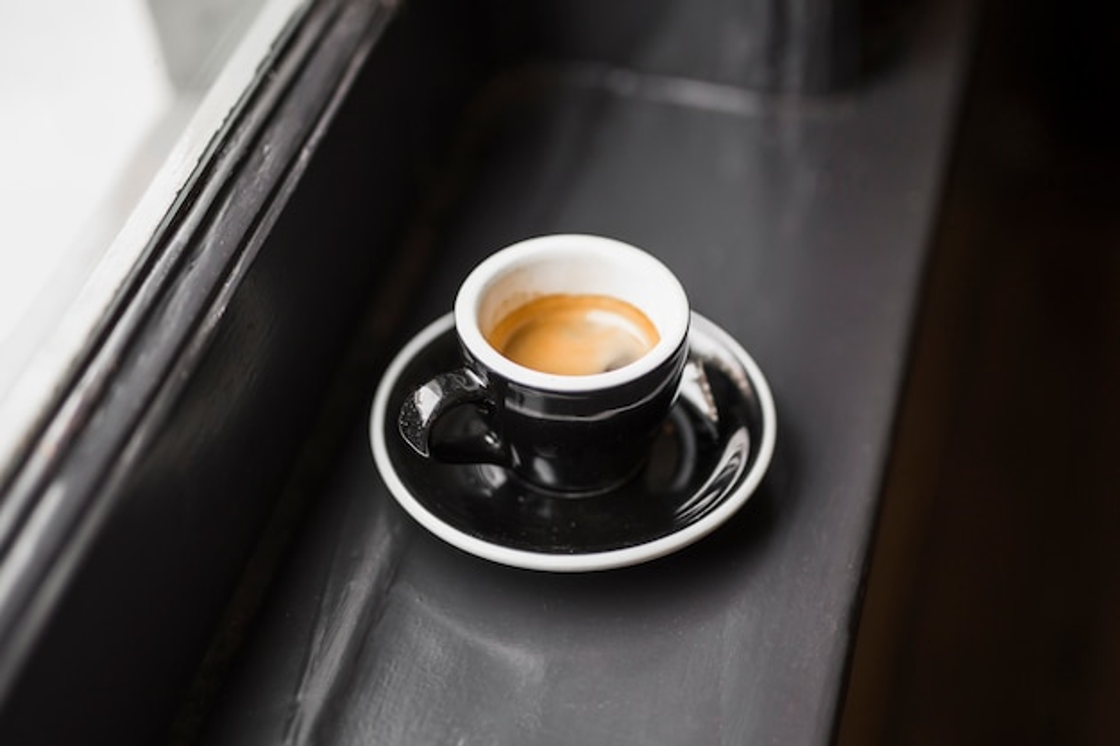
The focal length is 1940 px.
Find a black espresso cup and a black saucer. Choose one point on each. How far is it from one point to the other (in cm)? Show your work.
Black espresso cup: pixel (557, 364), depth ≈ 55.6 cm
Black saucer: pixel (600, 521), depth ≈ 54.4 cm
Difference in the image plane ≈ 4.6 cm
Depth difference = 55.6 - 54.4 = 1.2 cm
Straight-line distance = √(difference in the image plane² + depth difference²) = √(4.6² + 1.2²) = 4.8 cm
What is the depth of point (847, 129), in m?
0.675
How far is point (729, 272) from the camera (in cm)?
62.6
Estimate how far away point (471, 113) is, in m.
0.694
